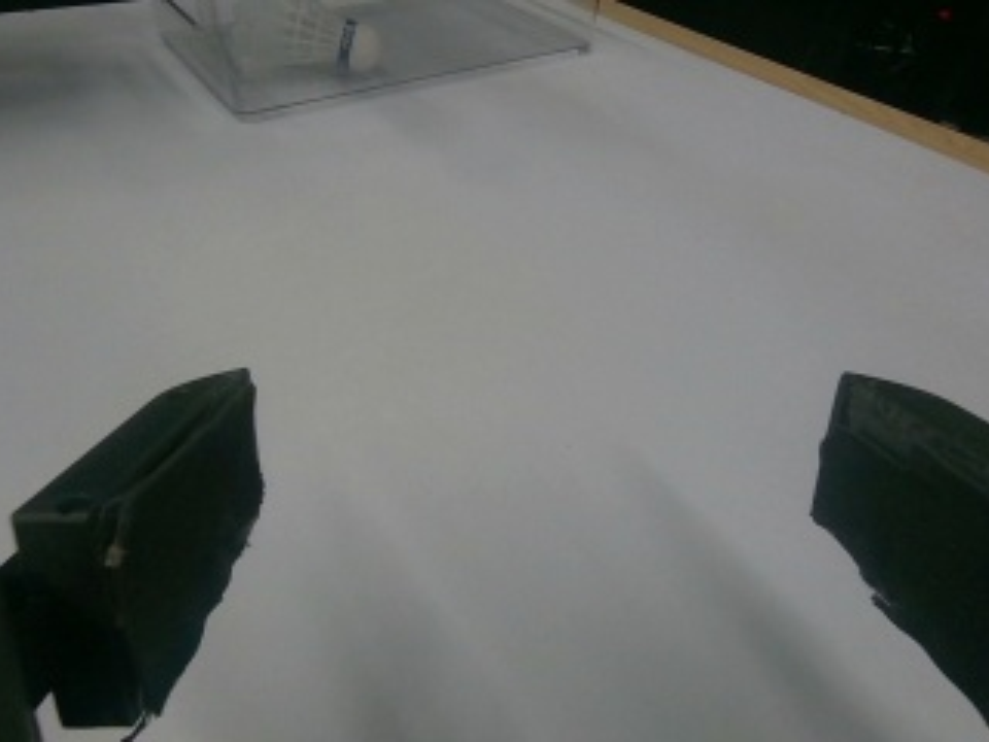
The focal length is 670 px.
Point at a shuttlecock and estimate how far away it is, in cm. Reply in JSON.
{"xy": [310, 32], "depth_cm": 41.0}
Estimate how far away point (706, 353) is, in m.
0.235
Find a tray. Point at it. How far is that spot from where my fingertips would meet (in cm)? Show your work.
Where the fingertips would meet: pixel (521, 409), depth ≈ 11.2 cm
Tray: pixel (434, 38), depth ≈ 46.2 cm
Forward = object depth - fingertip depth = 46.2 - 11.2 = 35.0 cm
Right of the fingertips ≈ -3.2 cm
Down from the fingertips ≈ -23.5 cm
Distance = √(forward² + right² + down²) = √(35.0² + (-3.2)² + (-23.5)²) = 42.3 cm
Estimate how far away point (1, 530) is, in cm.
17.6
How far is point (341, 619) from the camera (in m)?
0.161
